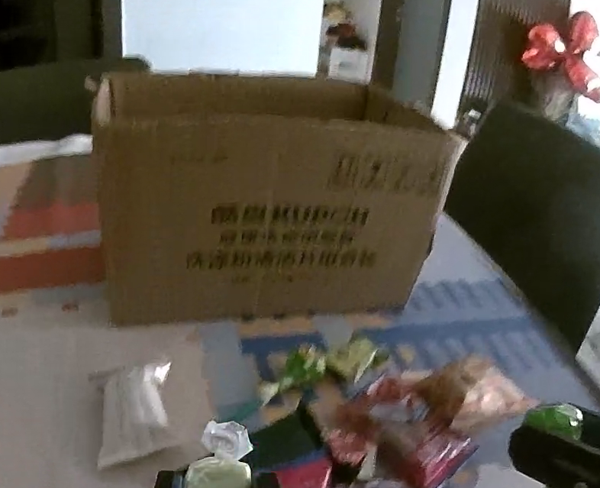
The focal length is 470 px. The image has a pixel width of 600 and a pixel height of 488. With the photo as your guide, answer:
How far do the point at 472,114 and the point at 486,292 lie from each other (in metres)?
2.30

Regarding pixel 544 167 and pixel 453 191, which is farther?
pixel 453 191

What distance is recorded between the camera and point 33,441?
0.22 meters

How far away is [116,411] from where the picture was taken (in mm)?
224

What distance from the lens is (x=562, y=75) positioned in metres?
2.28

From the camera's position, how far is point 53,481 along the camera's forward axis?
0.20m

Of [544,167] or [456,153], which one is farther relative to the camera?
[544,167]

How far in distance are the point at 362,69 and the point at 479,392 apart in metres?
3.65

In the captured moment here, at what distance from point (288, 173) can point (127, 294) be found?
0.428 ft

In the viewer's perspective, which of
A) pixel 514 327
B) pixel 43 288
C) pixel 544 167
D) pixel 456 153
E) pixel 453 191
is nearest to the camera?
pixel 456 153

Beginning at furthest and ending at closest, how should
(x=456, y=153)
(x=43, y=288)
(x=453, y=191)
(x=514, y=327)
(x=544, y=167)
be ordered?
(x=453, y=191) → (x=544, y=167) → (x=514, y=327) → (x=43, y=288) → (x=456, y=153)

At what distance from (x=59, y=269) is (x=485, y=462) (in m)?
0.36

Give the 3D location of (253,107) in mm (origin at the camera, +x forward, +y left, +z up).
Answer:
(394, 36, 119)

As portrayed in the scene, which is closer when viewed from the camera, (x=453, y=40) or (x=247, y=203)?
(x=247, y=203)

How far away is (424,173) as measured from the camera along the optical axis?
0.997 ft

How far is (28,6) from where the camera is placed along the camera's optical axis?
1.29m

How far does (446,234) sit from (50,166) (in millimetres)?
498

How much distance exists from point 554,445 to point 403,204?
7.92 inches

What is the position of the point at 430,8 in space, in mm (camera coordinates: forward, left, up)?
(2965, -969, 1711)

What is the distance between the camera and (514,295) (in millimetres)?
436

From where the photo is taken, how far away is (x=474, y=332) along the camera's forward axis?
1.217 ft

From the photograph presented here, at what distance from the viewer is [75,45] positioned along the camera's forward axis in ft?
4.42

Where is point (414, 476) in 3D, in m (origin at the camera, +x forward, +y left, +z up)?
(0.229, -0.067, -0.121)
